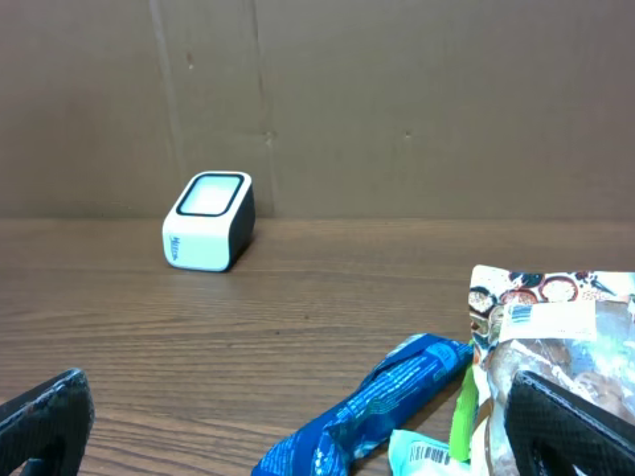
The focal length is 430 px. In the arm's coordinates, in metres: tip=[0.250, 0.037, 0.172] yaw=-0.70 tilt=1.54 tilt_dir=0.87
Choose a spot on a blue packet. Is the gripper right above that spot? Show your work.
Blue packet: pixel (343, 435)
Spot straight below the gripper: below the picture
Error right in the picture ≈ 0.016 m
Error up in the picture ≈ 0.108 m
Picture right, in the arm's axes = (cos(yaw), sin(yaw)) = (cos(-0.70), sin(-0.70)) = (0.765, -0.644)
Picture up, in the arm's axes = (-sin(yaw), cos(yaw)) = (0.644, 0.765)
Move = error right * picture right + error up * picture up = 0.016 * (0.765, -0.644) + 0.108 * (0.644, 0.765) = (0.082, 0.072) m
Goal = tip + move = (0.250, 0.037) + (0.082, 0.072) = (0.332, 0.109) m
Length of the move = sqrt(0.082^2 + 0.072^2) = 0.109 m
Lined up (within 0.02 m)? 0.109 >= 0.02, so no
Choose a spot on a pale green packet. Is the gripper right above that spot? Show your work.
Pale green packet: pixel (420, 455)
Spot straight below the gripper: below the picture
Error right in the picture ≈ 0.062 m
Error up in the picture ≈ 0.105 m
Picture right, in the arm's axes = (cos(yaw), sin(yaw)) = (cos(-0.70), sin(-0.70)) = (0.765, -0.644)
Picture up, in the arm's axes = (-sin(yaw), cos(yaw)) = (0.644, 0.765)
Move = error right * picture right + error up * picture up = 0.062 * (0.765, -0.644) + 0.105 * (0.644, 0.765) = (0.115, 0.040) m
Goal = tip + move = (0.250, 0.037) + (0.115, 0.040) = (0.365, 0.077) m
Length of the move = sqrt(0.115^2 + 0.040^2) = 0.122 m
Lined up (within 0.02 m)? 0.122 >= 0.02, so no
